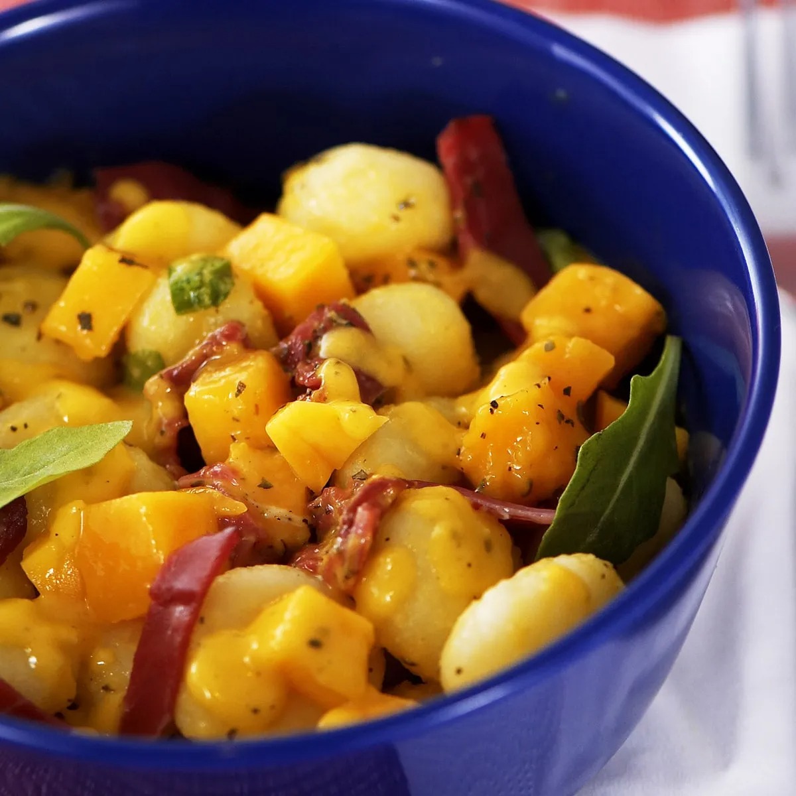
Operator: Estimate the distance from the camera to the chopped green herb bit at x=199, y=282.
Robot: 0.340m or so.
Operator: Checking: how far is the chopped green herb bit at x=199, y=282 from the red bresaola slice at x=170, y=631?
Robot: That's roughly 0.082m.
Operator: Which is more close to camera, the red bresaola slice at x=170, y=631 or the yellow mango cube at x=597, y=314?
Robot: Closer: the red bresaola slice
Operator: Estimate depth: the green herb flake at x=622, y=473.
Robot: About 0.309m.
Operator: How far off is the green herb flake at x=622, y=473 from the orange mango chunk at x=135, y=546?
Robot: That's roughly 0.085m.
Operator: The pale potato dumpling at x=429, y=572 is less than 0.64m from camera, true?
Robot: Yes
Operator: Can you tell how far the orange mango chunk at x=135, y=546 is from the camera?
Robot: The orange mango chunk at x=135, y=546 sits about 0.299m away.
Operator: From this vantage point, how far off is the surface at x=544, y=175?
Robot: Approximately 0.376m.
